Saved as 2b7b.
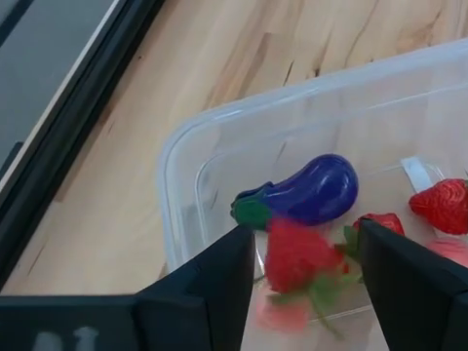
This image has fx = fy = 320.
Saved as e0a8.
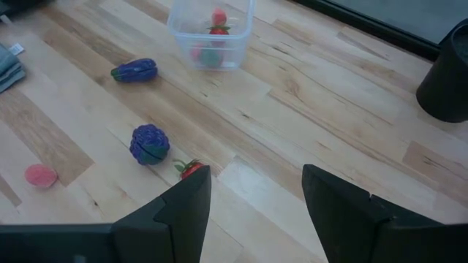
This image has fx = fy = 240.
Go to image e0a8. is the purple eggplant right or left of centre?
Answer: left
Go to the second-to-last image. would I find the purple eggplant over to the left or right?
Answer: right
